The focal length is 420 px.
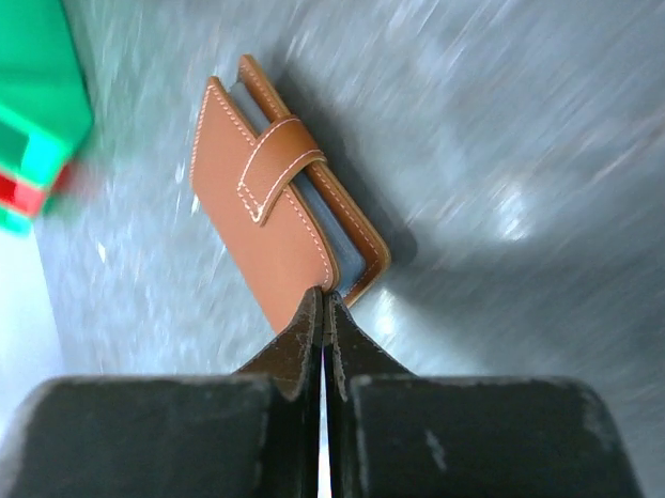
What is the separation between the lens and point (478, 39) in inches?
4.52

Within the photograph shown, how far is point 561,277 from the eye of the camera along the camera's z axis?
0.111m

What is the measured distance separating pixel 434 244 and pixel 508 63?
56mm

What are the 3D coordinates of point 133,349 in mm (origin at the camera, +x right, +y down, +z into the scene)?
(-195, 99, 406)

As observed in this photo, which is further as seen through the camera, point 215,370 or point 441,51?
point 215,370

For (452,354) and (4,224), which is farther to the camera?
(4,224)

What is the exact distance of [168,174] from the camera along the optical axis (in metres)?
0.272

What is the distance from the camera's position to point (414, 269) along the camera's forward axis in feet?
0.476

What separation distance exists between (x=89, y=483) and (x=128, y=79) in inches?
12.61

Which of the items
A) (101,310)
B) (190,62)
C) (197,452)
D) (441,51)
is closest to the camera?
(197,452)

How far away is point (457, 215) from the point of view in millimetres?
130

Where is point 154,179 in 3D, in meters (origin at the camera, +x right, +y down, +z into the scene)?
(-0.124, -0.049, 0.289)

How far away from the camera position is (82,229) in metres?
0.457

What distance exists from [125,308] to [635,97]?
0.414 metres

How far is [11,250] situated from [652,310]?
0.878 metres

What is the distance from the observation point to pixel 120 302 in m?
0.406

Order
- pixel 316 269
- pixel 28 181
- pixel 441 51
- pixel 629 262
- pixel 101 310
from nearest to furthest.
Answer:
pixel 629 262 < pixel 441 51 < pixel 316 269 < pixel 28 181 < pixel 101 310

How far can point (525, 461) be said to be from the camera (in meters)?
0.030

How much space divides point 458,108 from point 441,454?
0.110m

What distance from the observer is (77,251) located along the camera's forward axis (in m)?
0.498

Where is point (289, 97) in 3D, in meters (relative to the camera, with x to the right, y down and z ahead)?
(-0.018, -0.063, 0.174)

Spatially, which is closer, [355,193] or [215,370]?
[355,193]

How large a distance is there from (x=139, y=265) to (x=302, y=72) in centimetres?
24.8
